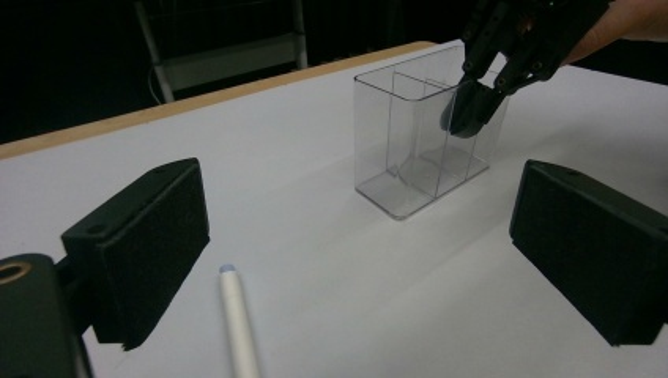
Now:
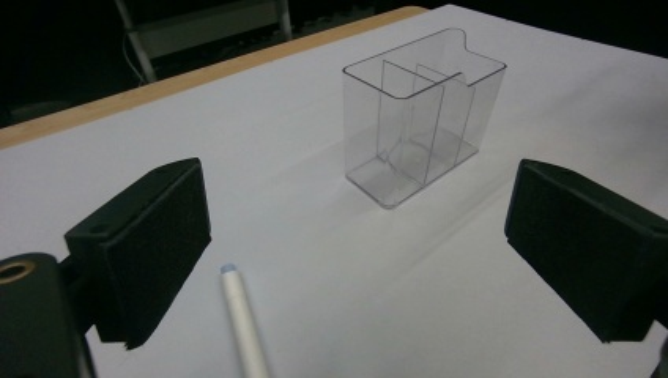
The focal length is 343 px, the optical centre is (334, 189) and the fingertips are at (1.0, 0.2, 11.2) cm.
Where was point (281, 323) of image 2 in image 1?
[277, 326]
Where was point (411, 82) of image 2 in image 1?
[422, 89]
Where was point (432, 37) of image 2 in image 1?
[441, 52]
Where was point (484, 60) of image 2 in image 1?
[494, 75]
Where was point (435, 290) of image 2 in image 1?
[445, 301]
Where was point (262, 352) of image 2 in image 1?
[255, 354]
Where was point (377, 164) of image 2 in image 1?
[387, 178]
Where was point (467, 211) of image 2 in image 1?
[478, 225]
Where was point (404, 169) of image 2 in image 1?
[414, 182]
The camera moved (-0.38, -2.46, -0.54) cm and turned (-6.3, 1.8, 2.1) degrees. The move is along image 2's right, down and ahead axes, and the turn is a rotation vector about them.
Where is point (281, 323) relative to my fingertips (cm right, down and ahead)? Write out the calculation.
Same point in image 1: (277, 326)
Lens distortion: small
With the camera's turn undone = (277, 326) rotated by (6.3, -1.8, -2.1) degrees = (272, 287)
Parallax in y = 287 - 323 = -36 px
Pixels from centre = 287 - 189 = 98 px
Depth = (focal length * move down - pixels from centre * move ahead) / parallax = (343 * (-2.46) - 98 * (-0.54)) / (-36) = (-843.78 - (-52.92)) / (-36) = -790.86 / (-36) = 22.0 cm
Right of the camera = (x - centre x) * depth / focal length = (281 - 334) * 22.0 / 343 = -3.4 cm
Down from the camera = (y - centre y) * depth / focal length = (323 - 189) * 22.0 / 343 = 8.6 cm
Offset = (right, down, depth) - fingertips = (-3.4, 8.6, 22.0) - (1.0, 0.2, 11.2) = (-4.4, 8.4, 10.8) cm
If I closed now, would that point be between the fingertips? no
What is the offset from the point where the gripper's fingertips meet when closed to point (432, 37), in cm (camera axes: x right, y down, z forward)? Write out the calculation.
Same point in image 1: (441, 52)
Lens distortion: small
With the camera's turn undone = (441, 52) rotated by (6.3, -1.8, -2.1) degrees = (429, 4)
Parallax in y = 4 - 37 = -33 px
Pixels from centre = 4 - 189 = -185 px
Depth = (focal length * move down - pixels from centre * move ahead) / parallax = (343 * (-2.46) - (-185) * (-0.54)) / (-33) = (-843.78 - 99.9) / (-33) = -943.68 / (-33) = 28.6 cm
Right of the camera ~ 8.3 cm
Down from the camera ~ -12.8 cm
Offset = (right, down, depth) - fingertips = (8.3, -12.8, 28.6) - (1.0, 0.2, 11.2) = (7.3, -13.0, 17.4) cm
If I closed now, would that point be between the fingertips? no
